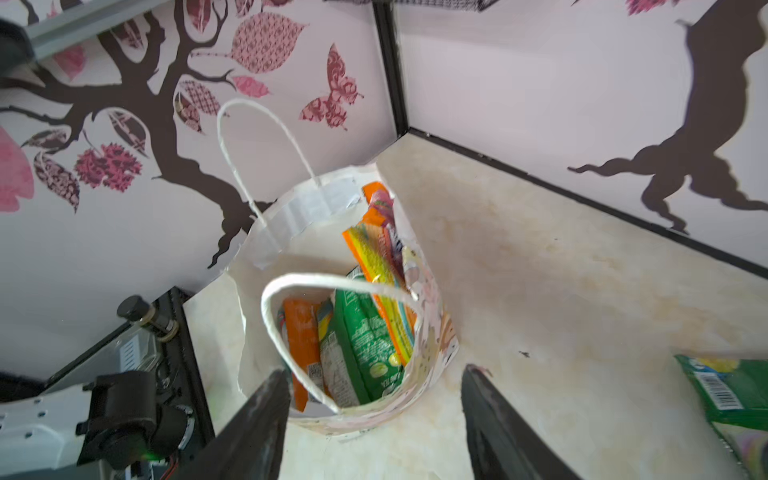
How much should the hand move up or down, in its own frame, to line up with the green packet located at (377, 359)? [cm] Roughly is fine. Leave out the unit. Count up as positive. -13
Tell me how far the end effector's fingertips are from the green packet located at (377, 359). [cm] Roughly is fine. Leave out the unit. 18
